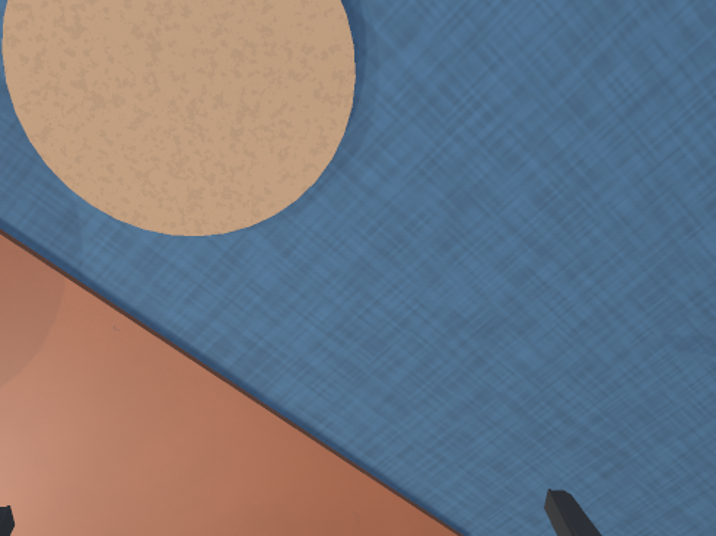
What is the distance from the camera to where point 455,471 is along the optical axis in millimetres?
257

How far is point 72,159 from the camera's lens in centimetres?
17.9

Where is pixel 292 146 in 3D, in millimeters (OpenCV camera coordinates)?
(-19, -34, 185)

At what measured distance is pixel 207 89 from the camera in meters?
0.175

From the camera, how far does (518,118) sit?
0.194m

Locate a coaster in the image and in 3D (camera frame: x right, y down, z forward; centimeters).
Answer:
(178,57), at (-4.7, -5.5, 17.0)

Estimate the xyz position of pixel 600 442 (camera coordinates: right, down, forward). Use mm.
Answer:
(91, 66, 257)

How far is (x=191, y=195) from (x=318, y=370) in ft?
0.250

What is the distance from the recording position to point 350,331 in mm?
221

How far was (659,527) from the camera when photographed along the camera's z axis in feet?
0.934

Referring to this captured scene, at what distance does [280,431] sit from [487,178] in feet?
0.369

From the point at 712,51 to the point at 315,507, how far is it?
200mm

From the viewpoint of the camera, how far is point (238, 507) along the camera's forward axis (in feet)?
0.819

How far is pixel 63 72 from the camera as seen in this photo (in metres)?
0.168

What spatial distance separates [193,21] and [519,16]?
0.281 ft
